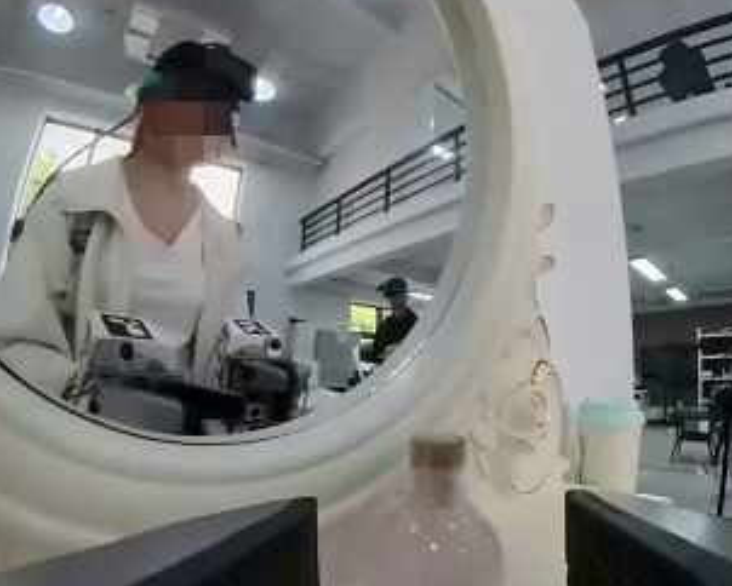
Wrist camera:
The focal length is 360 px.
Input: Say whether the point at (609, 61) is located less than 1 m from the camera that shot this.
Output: no
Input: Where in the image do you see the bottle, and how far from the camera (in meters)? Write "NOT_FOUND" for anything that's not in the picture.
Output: (420, 555), 0.15 m
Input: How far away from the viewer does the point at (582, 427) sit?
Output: roughly 0.36 m
